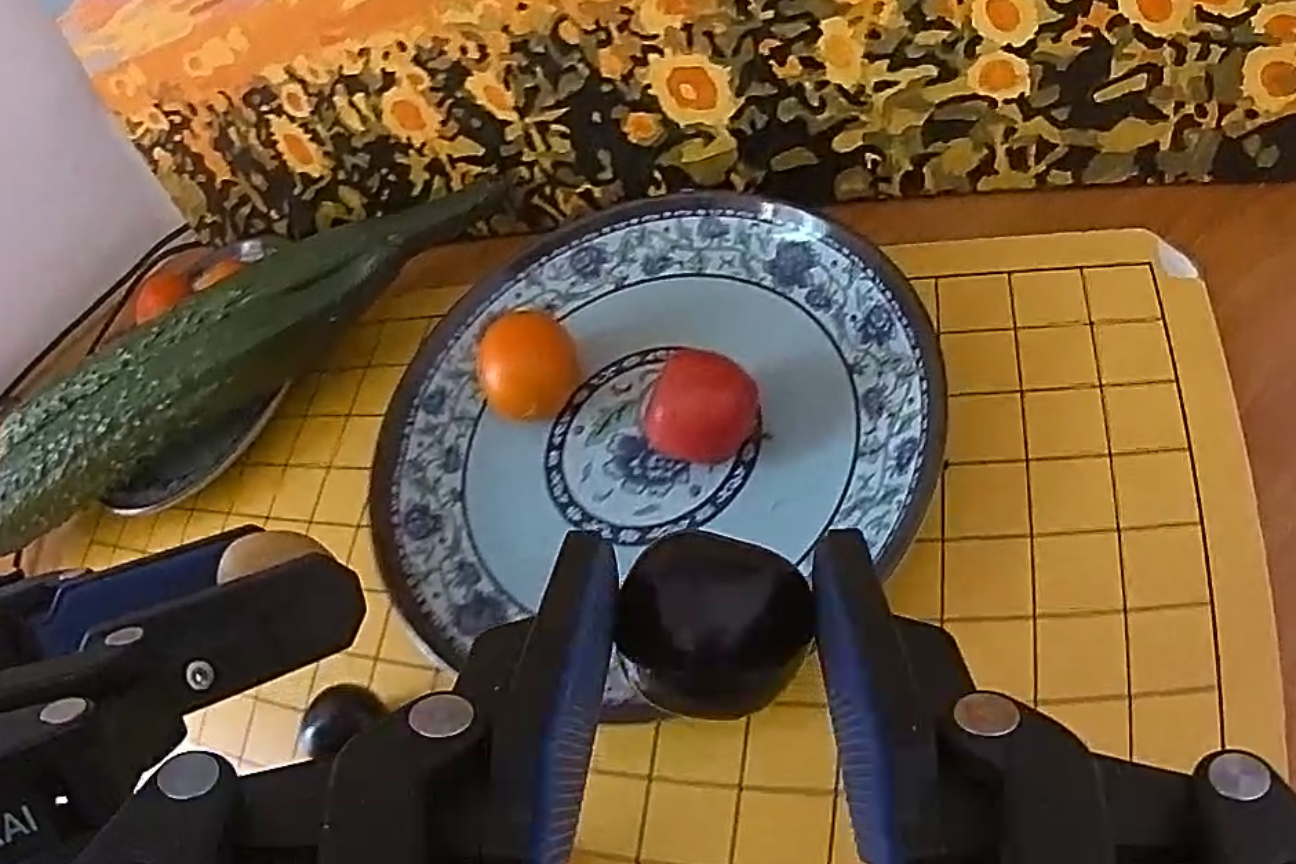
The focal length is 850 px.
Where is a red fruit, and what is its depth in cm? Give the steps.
Location: (698, 415)
Endpoints: (651, 389), (754, 427)
Span in pixels = √((754 - 651)² + (427 - 389)²) = 110 px
Physical span ≈ 3.0 cm
Depth = focal length × physical span / span in pixels = 850 × 3.0 / 110 = 23.2 cm
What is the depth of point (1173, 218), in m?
0.260
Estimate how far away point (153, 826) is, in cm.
5.5
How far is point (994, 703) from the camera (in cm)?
7.9
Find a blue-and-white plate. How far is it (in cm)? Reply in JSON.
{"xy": [476, 496], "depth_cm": 25.3}
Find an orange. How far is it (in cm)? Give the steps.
Location: (528, 360)
Endpoints: (518, 310), (536, 420)
Span in pixels = √((536 - 518)² + (420 - 310)²) = 111 px
Physical span ≈ 3.4 cm
Depth = focal length × physical span / span in pixels = 850 × 3.4 / 111 = 26.0 cm
